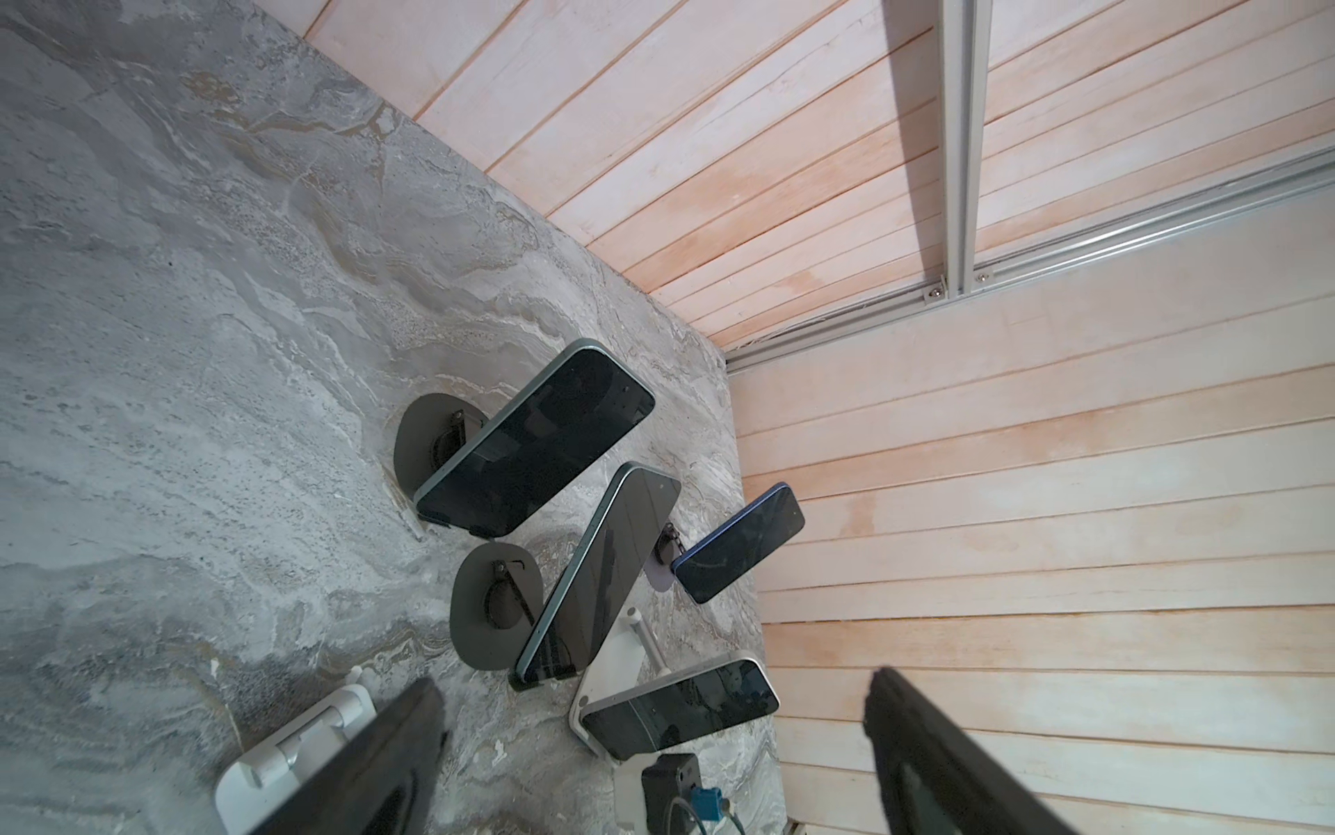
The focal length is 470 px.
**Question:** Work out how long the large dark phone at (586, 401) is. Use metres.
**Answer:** around 0.145m

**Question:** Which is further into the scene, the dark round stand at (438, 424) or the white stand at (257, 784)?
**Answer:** the dark round stand

